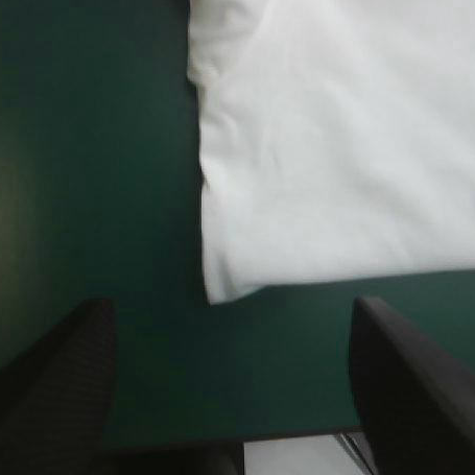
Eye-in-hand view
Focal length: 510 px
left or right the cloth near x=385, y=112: right
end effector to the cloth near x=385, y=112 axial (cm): 9.1
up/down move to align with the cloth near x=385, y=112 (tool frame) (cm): 3.4 up
